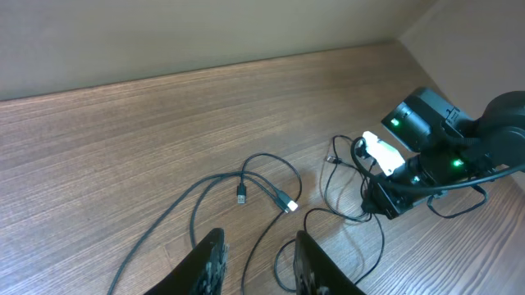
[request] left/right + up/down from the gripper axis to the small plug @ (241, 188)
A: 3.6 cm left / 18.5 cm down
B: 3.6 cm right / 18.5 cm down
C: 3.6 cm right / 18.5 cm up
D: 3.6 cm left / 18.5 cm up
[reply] A
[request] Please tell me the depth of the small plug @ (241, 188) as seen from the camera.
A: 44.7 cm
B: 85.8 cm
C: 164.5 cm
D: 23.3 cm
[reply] A
